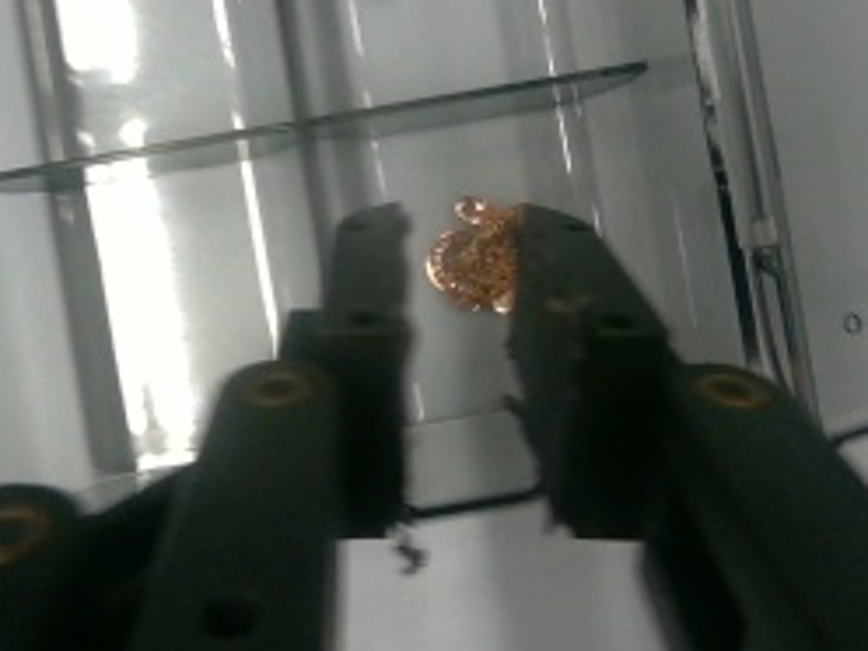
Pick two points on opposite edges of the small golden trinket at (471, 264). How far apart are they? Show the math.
Real size ≈ 2.1 cm
Opposite edges: (466, 305), (479, 201)
Size in the image = √((479 - 466)² + (305 - 201)²) = 105 px
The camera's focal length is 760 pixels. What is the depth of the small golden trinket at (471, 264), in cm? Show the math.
Depth = focal length · real size / size in the image = 760 · 2.1 / 105 = 15.2 cm
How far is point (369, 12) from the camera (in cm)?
15.0
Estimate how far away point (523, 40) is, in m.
0.15
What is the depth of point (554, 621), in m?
0.15
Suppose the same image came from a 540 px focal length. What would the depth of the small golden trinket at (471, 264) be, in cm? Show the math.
Depth = focal length · real size / size in the image = 540 · 2.1 / 105 = 10.8 cm
